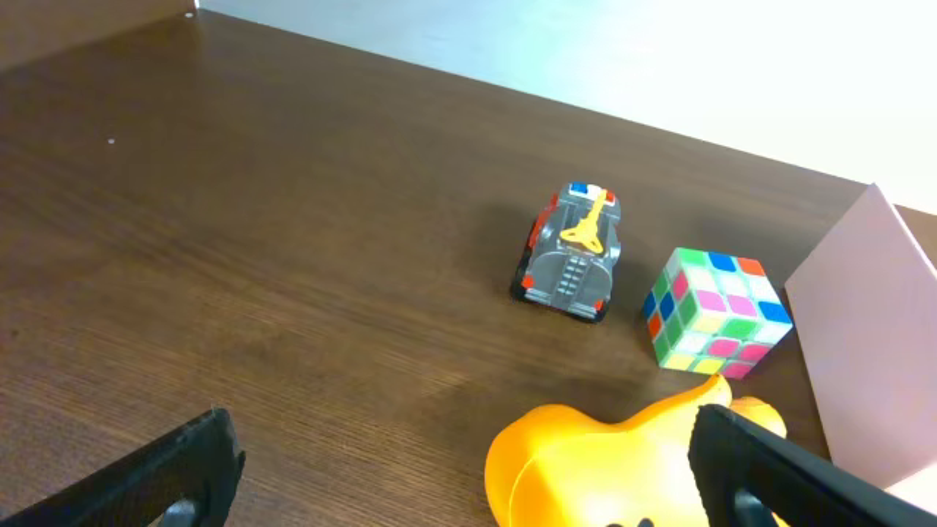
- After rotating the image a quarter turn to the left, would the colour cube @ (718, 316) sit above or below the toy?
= above
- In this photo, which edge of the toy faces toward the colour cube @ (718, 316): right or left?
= right
